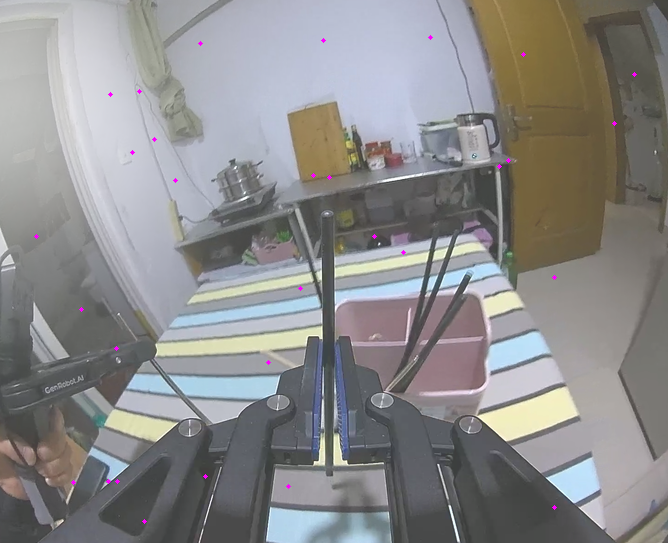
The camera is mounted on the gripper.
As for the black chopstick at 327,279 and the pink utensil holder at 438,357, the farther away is the pink utensil holder.
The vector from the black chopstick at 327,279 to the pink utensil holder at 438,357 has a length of 0.18 metres.
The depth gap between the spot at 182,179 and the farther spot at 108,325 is 0.74 metres.
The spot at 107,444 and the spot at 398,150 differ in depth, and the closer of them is the spot at 107,444.
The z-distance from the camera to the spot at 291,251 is 1.41 metres.
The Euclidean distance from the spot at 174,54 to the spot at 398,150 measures 1.62 metres.
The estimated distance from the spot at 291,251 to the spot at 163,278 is 0.71 metres.
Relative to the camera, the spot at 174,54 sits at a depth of 1.24 metres.
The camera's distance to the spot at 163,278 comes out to 1.32 metres.
